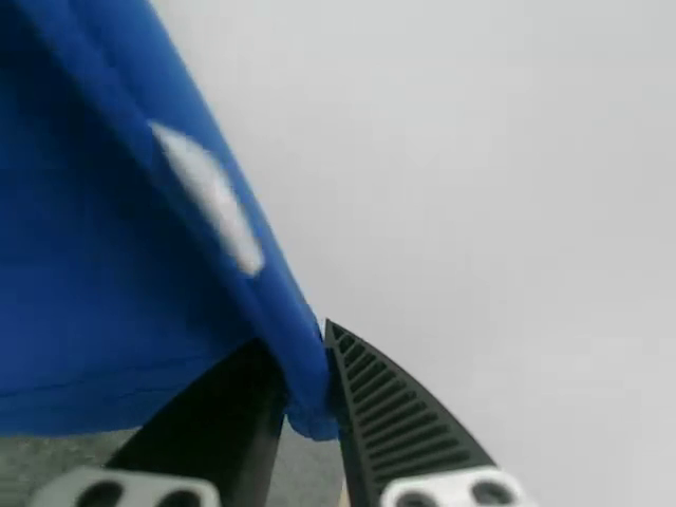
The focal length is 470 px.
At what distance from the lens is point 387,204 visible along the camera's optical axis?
1.789 ft

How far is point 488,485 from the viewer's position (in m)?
0.07

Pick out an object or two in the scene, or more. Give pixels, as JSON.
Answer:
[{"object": "blue shirt", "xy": [117, 275]}]

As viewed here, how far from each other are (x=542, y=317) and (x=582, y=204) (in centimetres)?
16.1

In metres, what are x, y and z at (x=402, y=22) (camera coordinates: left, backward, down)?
(-0.050, -0.436, -0.211)

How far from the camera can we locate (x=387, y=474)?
0.08 meters

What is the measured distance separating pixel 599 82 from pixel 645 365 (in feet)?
1.15

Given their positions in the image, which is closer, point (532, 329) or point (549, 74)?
point (549, 74)

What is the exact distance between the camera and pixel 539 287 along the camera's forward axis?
1.857ft

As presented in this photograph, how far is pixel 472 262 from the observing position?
1.856ft

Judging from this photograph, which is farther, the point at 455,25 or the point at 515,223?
the point at 515,223

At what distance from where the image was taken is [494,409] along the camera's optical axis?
2.082ft

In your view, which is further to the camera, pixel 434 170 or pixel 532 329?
pixel 532 329

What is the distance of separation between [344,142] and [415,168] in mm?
81

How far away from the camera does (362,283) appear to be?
0.62 m

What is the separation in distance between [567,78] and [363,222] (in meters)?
0.25

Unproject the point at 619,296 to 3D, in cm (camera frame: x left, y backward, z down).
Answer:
(-31.0, -54.6, 4.8)

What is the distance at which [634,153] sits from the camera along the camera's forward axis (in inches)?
17.71
